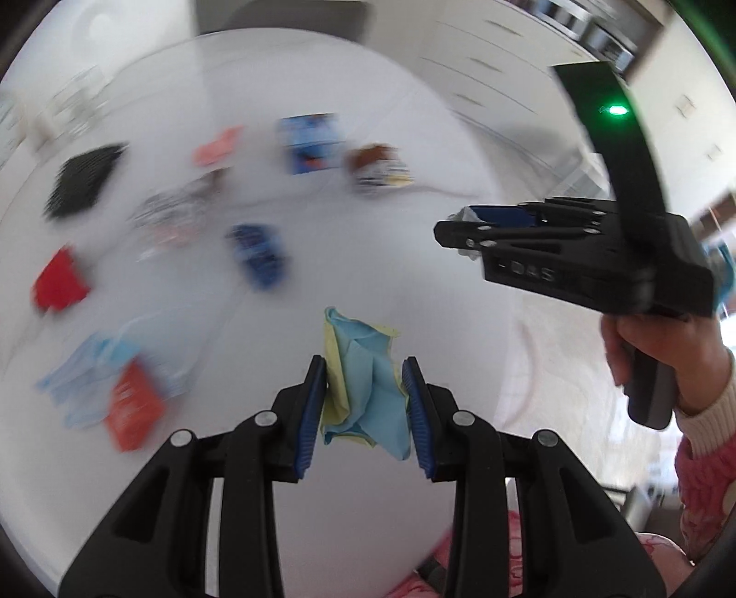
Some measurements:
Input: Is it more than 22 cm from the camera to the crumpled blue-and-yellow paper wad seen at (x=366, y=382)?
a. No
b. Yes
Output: a
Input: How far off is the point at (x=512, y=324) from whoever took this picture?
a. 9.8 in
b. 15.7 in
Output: a
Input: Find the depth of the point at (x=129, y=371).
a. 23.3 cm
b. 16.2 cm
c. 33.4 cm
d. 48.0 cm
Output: b
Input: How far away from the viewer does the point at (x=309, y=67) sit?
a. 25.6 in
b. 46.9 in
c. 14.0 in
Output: c
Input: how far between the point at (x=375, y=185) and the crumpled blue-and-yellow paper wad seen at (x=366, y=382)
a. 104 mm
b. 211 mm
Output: b
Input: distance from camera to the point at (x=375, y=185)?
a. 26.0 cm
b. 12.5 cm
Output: a
